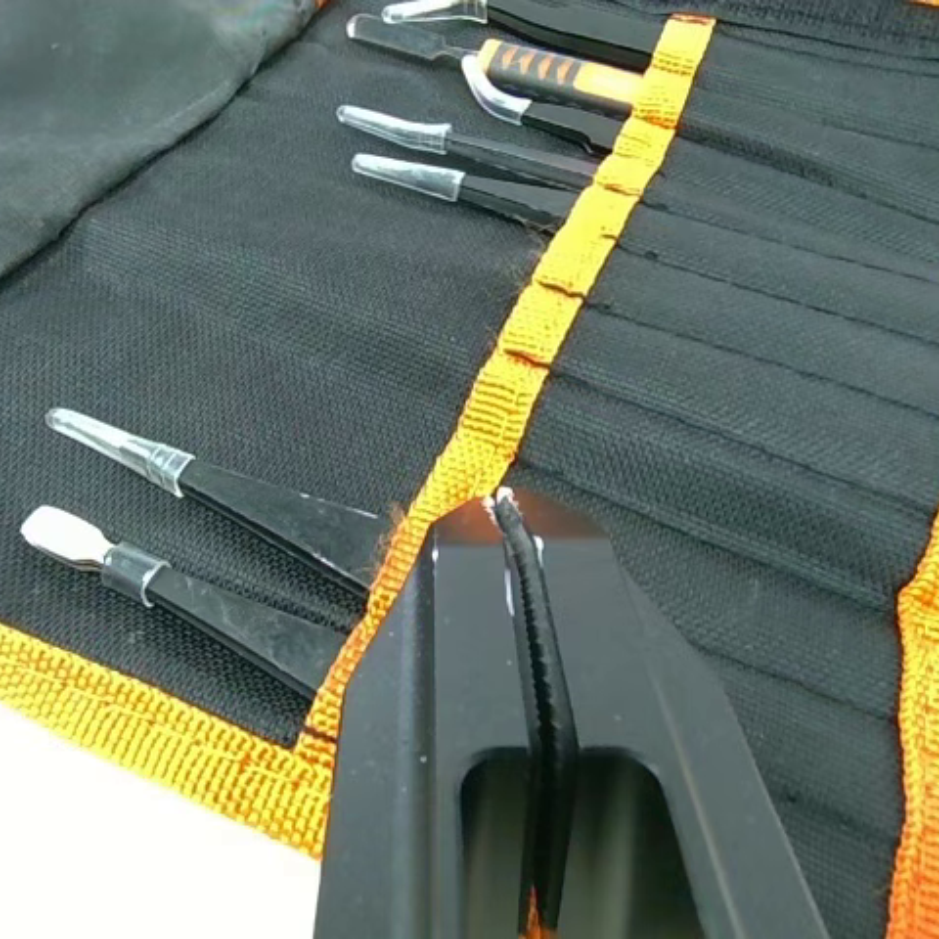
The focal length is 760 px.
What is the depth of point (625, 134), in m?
0.159
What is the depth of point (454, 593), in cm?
7.1
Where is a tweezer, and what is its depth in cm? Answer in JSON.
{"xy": [431, 137], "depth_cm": 15.9}
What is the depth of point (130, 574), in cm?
10.4
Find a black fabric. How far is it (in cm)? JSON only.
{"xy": [288, 317], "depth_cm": 13.1}
